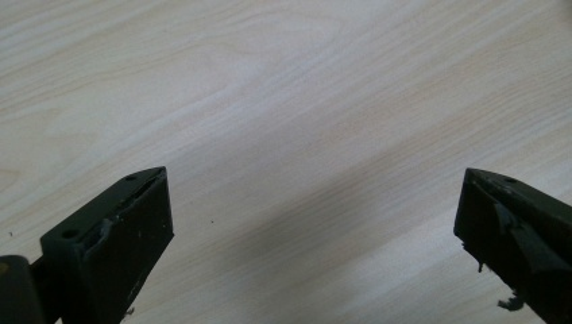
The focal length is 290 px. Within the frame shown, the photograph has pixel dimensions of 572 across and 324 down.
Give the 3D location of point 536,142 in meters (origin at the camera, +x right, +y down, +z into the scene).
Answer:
(0.124, -0.010, 0.144)

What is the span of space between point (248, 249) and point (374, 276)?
0.196ft

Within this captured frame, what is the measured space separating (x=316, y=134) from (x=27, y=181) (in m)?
0.147

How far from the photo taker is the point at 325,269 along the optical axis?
137mm

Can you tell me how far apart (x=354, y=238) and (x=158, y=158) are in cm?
10.4

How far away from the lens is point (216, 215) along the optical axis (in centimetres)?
14.2

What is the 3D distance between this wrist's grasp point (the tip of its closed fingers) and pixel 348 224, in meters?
0.040

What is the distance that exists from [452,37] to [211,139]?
13.7cm

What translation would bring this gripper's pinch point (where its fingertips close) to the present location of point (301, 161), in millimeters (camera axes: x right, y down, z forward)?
(-2, -8, 31)

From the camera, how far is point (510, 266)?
0.231 ft

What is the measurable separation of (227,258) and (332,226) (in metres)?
0.052

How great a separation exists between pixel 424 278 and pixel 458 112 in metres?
0.083

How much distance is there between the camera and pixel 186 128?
14.9cm

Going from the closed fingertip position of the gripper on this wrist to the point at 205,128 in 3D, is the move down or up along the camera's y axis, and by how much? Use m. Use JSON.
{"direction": "up", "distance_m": 0.024}

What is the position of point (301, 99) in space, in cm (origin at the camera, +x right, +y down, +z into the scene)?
(0.8, -3.2, 15.0)

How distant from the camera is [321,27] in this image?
15.6cm

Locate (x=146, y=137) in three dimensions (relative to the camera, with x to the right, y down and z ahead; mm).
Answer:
(-71, -13, 148)

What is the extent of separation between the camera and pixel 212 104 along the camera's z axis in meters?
0.150

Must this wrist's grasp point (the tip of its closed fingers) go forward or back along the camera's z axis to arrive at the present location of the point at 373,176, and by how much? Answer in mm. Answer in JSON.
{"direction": "forward", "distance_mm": 30}

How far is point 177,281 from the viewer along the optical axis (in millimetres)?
137

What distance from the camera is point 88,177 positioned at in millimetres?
146

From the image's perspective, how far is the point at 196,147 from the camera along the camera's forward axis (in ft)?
0.482
